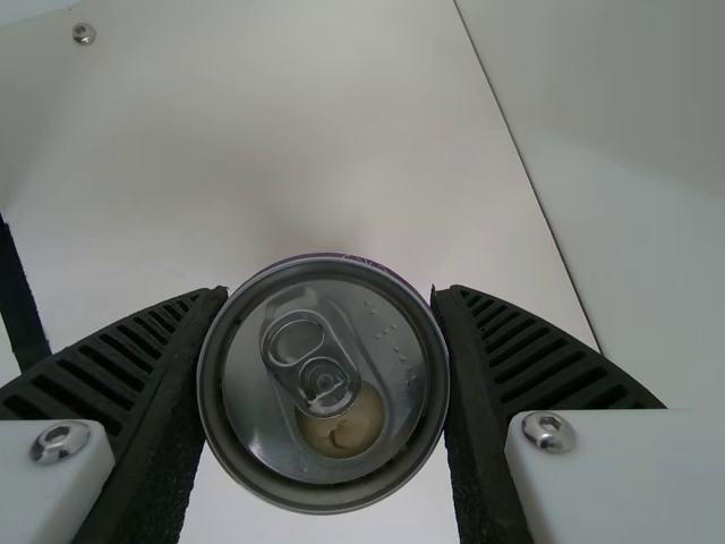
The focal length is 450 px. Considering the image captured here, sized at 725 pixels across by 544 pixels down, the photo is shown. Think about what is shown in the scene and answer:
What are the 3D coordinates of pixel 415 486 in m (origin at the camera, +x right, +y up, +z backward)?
(0.030, -0.123, -0.253)

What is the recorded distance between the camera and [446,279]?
0.869 ft

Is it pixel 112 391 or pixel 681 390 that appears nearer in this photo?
pixel 112 391

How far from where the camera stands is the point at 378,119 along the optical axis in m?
0.270

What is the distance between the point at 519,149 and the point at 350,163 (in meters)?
0.105

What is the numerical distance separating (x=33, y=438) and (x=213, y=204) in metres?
0.210

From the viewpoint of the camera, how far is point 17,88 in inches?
10.11

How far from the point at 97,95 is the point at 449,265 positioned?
0.231m

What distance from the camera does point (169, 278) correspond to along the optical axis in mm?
254

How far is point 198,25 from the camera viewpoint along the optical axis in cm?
26.7

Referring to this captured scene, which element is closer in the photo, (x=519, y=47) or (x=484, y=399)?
(x=484, y=399)

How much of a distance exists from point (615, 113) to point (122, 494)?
0.738 ft

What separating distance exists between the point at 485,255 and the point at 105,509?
0.238 m

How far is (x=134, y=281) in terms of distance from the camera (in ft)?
0.830

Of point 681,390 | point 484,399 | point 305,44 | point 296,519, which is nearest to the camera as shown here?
point 484,399

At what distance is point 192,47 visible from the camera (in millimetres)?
266

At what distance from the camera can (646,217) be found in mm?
205

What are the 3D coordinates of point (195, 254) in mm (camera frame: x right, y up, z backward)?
(-97, 10, -256)

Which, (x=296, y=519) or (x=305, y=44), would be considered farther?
(x=305, y=44)

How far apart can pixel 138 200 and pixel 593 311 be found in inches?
10.84

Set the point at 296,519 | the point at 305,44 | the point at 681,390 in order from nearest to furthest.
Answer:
1. the point at 681,390
2. the point at 296,519
3. the point at 305,44

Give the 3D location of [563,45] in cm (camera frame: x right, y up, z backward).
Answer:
(9.6, 10.8, -21.1)

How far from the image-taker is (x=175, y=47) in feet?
0.869
